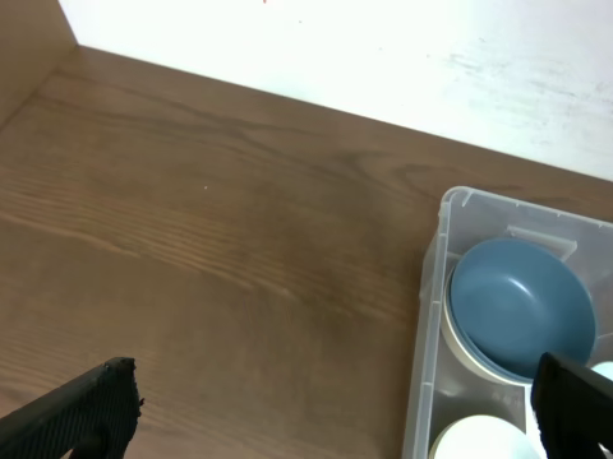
<question>Say how far the spot at 574,367 is from the spot at 496,309. Answer in m.</question>
<answer>0.478</answer>
<question>Tell me whether the spot at 15,351 is closer to the camera than the spot at 386,131. (yes/no)</question>
<answer>yes</answer>
<question>What distance separates the spot at 496,309 from the camera? Answer in m.</question>
<answer>0.510</answer>
<question>What's the length of the vector from the spot at 537,254 to the spot at 15,351? Answer in m.</question>
<answer>0.622</answer>
<question>For this image, determine the depth of the spot at 574,367. Answer in m.</question>
<answer>0.078</answer>
<question>How much distance lies between the spot at 386,131 and the spot at 530,209, point to point? Answer in m.</question>
<answer>0.295</answer>
